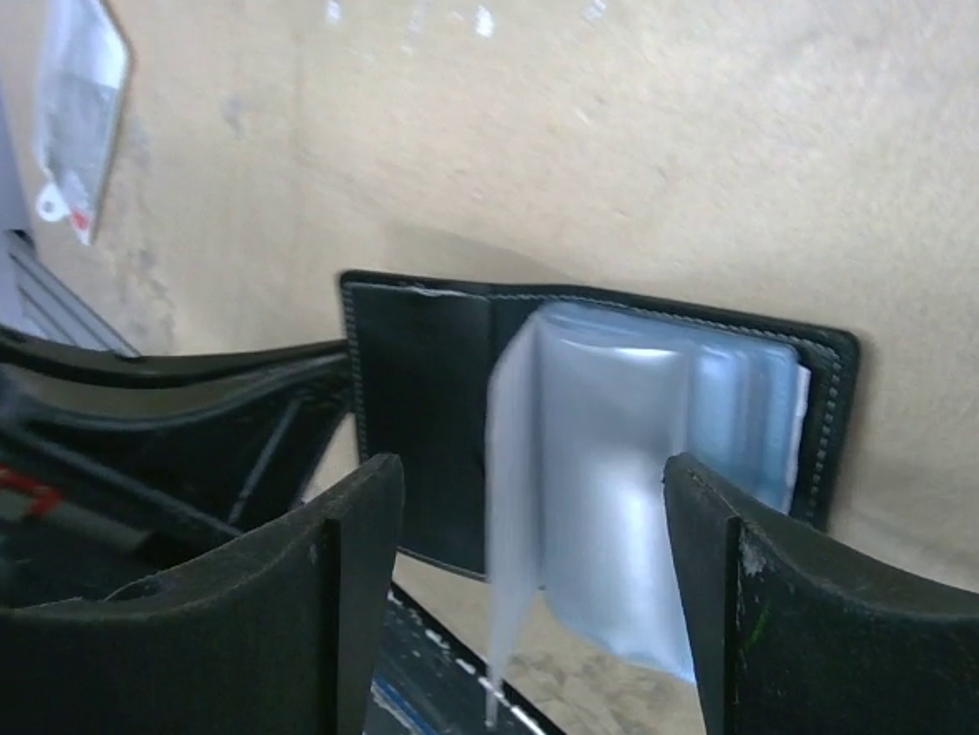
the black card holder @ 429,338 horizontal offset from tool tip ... left by 3 cm
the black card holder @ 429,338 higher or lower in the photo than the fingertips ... higher
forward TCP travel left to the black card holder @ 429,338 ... 6 cm
